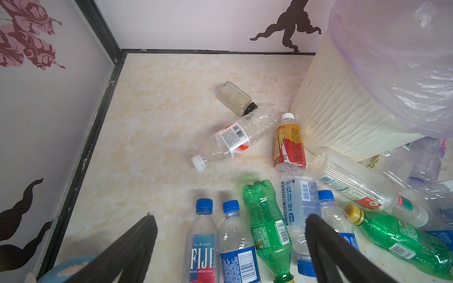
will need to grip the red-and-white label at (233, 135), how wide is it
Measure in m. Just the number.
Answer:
0.046
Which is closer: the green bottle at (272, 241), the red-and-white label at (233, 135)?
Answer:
green bottle
